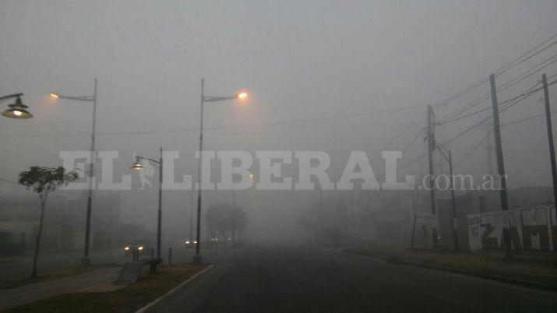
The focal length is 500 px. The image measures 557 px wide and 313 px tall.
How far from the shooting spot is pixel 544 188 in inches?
2778

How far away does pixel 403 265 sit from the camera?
1086 inches

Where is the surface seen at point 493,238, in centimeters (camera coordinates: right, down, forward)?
(1642, 628, 3853)

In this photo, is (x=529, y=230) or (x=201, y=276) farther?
(x=529, y=230)

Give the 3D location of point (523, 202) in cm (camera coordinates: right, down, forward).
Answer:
(3317, 627, 6819)

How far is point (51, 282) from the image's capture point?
18406mm

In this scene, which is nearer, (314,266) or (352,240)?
(314,266)

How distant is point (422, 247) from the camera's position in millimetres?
48281

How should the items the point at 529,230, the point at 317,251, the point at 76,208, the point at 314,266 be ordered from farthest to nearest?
the point at 76,208, the point at 317,251, the point at 529,230, the point at 314,266

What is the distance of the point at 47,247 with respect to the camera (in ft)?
194

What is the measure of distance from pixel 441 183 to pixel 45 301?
154 feet

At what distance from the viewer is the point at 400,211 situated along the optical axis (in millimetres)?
74250

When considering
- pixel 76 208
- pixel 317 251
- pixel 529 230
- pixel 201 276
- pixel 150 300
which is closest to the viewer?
pixel 150 300

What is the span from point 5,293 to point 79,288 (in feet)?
6.65

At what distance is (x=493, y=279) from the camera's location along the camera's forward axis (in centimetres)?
1881

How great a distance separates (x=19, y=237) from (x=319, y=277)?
1753 inches

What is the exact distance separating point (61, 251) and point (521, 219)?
47.9 meters

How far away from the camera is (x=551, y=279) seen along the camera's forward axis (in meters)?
16.7

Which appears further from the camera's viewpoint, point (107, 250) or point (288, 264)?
point (107, 250)

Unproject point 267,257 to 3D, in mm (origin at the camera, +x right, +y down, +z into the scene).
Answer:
(-797, 7368, 36844)

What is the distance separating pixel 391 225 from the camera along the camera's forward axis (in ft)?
254

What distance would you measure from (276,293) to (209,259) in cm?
2283

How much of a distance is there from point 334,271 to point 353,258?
1234 cm
